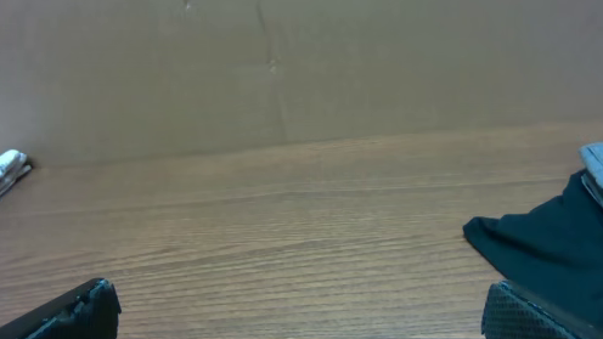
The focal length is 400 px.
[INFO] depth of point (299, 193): 50.5 centimetres
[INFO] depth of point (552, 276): 32.2 centimetres
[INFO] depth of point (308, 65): 57.4 centimetres
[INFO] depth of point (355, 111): 59.9 centimetres
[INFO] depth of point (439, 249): 37.6 centimetres
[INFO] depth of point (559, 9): 50.6 centimetres
